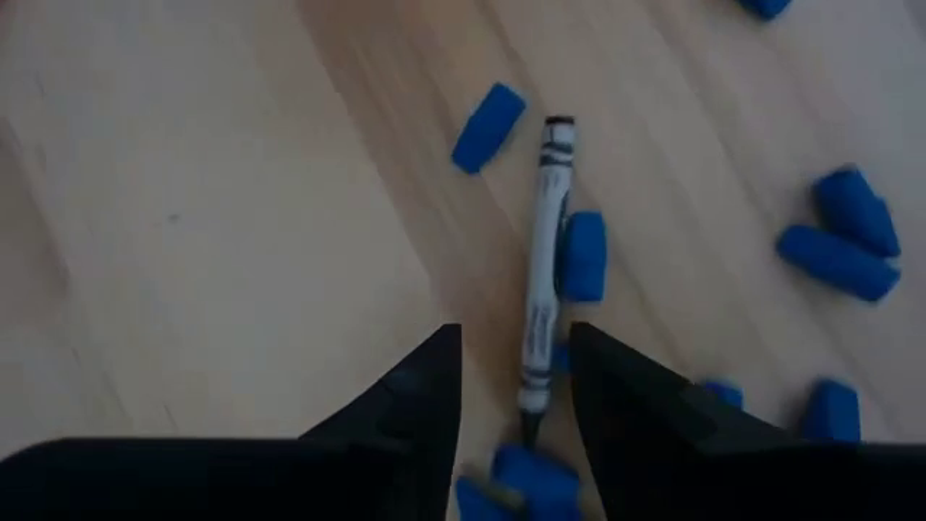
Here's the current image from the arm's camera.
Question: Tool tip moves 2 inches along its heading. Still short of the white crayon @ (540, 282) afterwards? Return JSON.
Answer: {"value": false}

